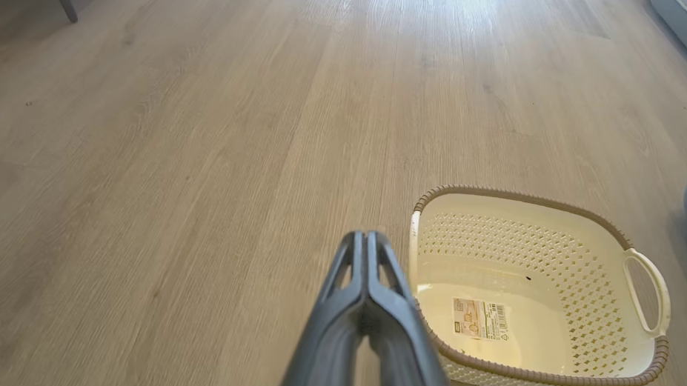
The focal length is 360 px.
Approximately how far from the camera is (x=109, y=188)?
65.0 centimetres

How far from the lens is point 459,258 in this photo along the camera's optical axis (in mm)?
550

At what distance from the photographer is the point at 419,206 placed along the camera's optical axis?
0.465 m

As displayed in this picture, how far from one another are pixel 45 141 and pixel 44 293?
1.058 feet

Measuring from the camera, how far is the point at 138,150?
70.5 centimetres

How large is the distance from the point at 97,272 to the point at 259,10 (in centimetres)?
80.5

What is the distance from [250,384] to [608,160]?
840 mm

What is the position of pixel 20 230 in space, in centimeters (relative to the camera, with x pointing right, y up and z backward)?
(-50.6, -5.9, -59.5)

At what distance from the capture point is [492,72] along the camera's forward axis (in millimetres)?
941

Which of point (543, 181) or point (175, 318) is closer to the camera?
point (175, 318)

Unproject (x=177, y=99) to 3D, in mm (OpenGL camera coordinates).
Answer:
(-349, 197, -794)

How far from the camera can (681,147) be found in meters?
0.816

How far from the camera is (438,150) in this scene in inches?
29.52

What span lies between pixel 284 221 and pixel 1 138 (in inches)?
22.03

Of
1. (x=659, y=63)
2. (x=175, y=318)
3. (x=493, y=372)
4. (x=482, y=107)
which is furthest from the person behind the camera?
(x=659, y=63)

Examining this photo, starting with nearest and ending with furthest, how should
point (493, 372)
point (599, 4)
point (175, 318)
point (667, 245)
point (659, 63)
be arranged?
point (493, 372) → point (175, 318) → point (667, 245) → point (659, 63) → point (599, 4)

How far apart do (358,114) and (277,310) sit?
1.502 feet

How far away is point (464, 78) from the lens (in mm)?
917

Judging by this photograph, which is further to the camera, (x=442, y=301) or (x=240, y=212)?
(x=240, y=212)

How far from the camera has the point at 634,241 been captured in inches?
24.80

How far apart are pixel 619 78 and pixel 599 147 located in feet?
1.206

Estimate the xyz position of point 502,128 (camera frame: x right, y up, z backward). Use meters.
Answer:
(0.364, 0.150, -0.806)
